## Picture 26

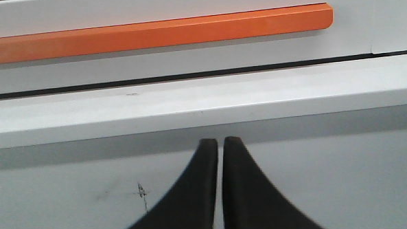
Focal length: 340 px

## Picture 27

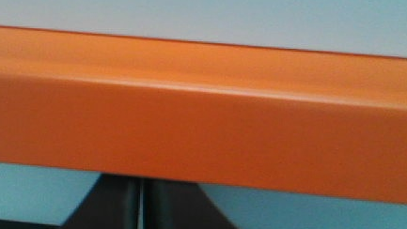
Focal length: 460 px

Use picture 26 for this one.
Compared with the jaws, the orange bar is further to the left in the image.
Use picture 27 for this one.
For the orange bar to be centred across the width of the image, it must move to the left.
